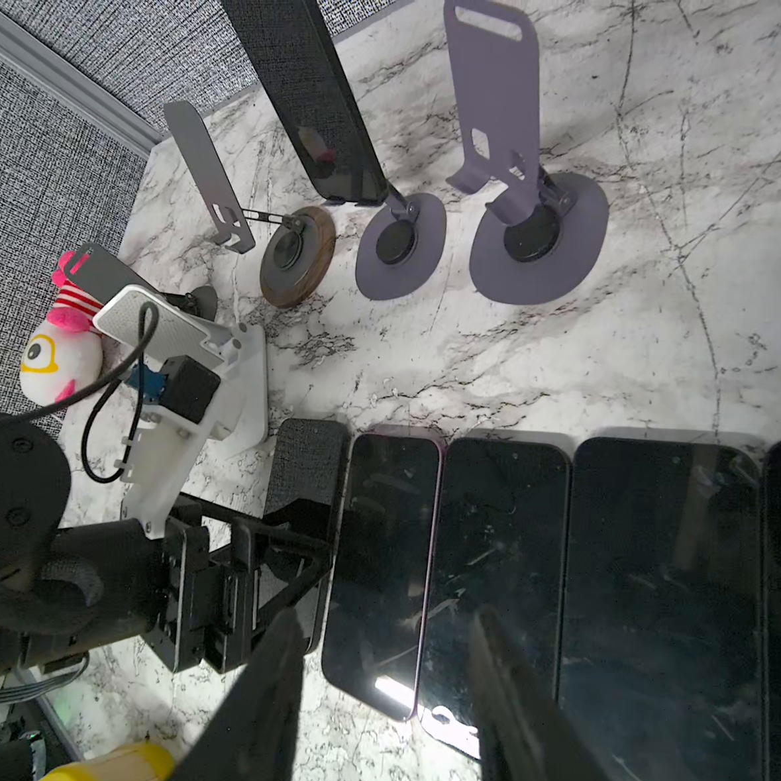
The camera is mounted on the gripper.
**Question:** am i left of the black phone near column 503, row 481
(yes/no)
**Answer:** Yes.

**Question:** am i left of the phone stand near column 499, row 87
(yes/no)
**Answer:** Yes.

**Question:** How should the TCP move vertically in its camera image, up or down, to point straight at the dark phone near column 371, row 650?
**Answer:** Down.

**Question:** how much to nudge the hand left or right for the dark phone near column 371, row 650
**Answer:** Left: 4 millimeters.

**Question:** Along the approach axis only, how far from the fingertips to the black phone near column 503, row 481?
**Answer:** About 128 millimeters.

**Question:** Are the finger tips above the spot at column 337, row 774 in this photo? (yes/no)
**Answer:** Yes.

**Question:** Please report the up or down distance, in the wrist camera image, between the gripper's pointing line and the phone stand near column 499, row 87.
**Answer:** Up: 108 millimeters.

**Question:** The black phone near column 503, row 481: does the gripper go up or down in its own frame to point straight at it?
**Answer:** Down.

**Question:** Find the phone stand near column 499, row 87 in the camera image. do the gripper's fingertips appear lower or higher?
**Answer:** Lower.

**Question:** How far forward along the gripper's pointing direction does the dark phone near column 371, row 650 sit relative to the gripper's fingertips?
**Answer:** About 104 millimeters.

